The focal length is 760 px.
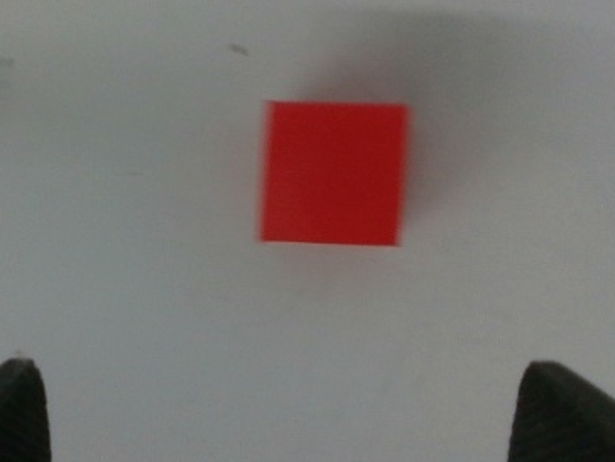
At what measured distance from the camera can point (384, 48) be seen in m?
0.311

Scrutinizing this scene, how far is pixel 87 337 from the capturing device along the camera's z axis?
0.323 meters

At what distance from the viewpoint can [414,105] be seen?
0.313 meters

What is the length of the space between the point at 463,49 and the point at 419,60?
0.057 feet

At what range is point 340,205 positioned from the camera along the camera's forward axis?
10.51 inches

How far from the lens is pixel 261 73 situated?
313mm

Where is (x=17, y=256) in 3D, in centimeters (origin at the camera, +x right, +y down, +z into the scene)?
(-12.4, 1.1, 32.0)

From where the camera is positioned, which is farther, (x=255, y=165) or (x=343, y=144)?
(x=255, y=165)

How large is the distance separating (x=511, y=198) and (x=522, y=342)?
0.059 m

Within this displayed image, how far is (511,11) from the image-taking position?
310 mm

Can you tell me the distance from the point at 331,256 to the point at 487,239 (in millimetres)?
63

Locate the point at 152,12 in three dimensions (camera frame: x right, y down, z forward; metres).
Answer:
(-0.064, -0.090, 0.311)

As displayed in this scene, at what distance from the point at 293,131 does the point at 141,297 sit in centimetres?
10.6

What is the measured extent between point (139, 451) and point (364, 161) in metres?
0.162

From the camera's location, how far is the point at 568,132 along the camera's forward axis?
1.029 feet

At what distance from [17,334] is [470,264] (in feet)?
0.636

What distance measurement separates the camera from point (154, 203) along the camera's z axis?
1.041ft

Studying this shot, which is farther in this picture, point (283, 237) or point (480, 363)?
point (480, 363)

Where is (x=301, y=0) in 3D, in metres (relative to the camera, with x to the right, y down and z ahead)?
(-0.002, -0.093, 0.310)

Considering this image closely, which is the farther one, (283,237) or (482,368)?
(482,368)

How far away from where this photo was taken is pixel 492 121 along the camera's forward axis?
313mm
